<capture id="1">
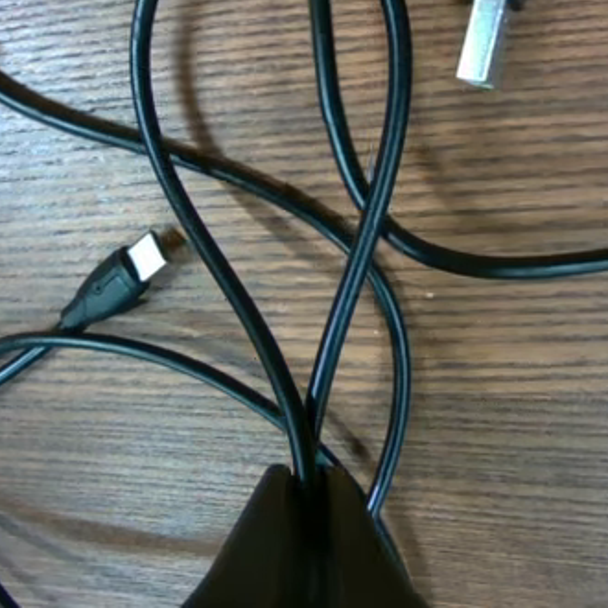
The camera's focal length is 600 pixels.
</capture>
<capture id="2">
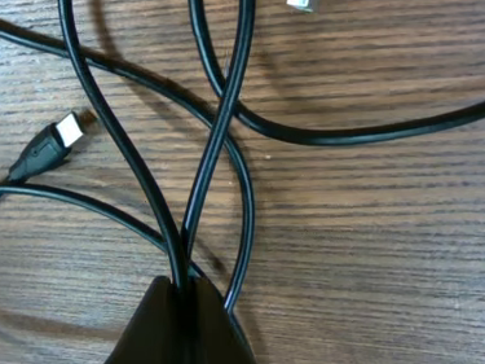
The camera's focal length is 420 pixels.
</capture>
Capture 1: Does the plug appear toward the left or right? left
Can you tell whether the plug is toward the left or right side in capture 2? left
